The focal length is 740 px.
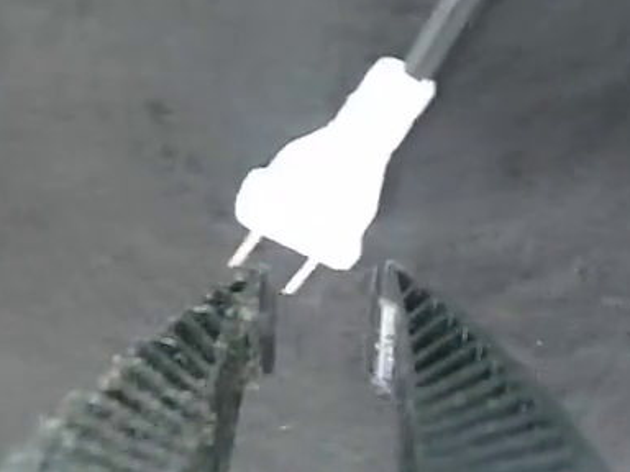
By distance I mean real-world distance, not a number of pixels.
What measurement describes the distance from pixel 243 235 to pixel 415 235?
3.6 centimetres

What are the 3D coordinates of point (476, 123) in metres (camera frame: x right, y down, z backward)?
(0.030, -0.021, -0.136)

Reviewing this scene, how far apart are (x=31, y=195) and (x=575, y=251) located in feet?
0.367

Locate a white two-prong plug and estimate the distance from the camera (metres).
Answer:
(330,179), 0.143 metres

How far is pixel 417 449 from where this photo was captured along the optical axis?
0.091 meters

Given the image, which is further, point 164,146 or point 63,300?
point 63,300

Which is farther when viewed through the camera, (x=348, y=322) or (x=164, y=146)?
(x=348, y=322)

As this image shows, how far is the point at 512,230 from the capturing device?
0.496 ft

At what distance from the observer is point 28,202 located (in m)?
0.154

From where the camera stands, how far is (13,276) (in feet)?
0.548

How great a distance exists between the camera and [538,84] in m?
0.131

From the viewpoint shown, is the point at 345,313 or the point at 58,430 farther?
the point at 345,313

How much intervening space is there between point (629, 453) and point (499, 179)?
95 millimetres

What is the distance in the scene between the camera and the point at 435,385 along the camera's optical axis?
0.329 feet

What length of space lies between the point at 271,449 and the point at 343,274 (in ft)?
0.210

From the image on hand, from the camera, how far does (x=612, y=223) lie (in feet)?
0.489

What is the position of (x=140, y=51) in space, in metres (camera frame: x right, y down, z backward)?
(-0.031, -0.033, -0.131)

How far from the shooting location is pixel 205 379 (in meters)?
0.101
